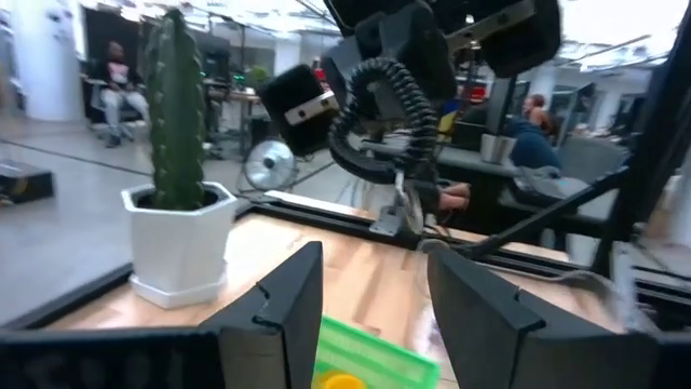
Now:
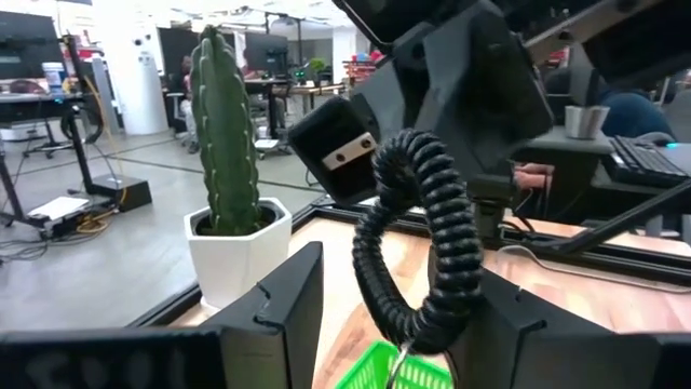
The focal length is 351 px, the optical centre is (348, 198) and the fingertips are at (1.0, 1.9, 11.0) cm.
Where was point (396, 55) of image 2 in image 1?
[358, 34]
